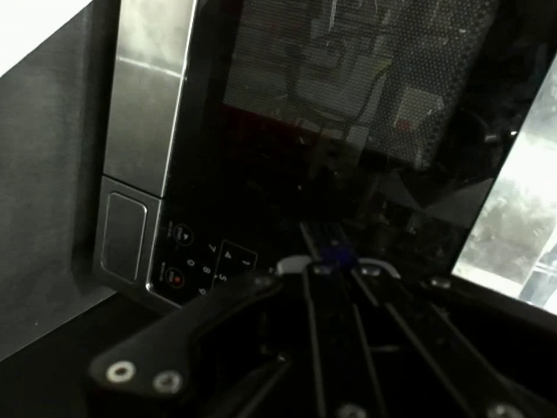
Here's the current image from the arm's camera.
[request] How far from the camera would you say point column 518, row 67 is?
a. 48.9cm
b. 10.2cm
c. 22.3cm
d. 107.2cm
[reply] c
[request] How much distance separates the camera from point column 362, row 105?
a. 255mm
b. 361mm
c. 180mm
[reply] a
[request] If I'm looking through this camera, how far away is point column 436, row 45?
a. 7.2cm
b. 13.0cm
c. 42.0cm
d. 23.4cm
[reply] d
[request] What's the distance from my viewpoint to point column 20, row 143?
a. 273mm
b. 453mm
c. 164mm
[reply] a
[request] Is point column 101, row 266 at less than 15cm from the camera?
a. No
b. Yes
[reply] a
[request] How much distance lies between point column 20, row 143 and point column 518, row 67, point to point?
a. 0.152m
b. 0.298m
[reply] b
